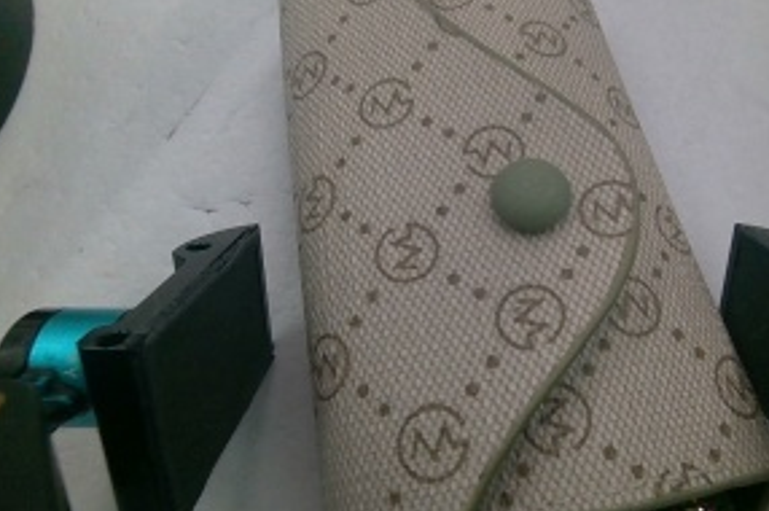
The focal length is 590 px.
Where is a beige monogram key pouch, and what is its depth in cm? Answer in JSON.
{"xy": [463, 200], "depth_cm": 7.8}
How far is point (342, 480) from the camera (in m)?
0.071
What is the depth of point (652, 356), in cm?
7.4
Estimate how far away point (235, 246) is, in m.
0.081
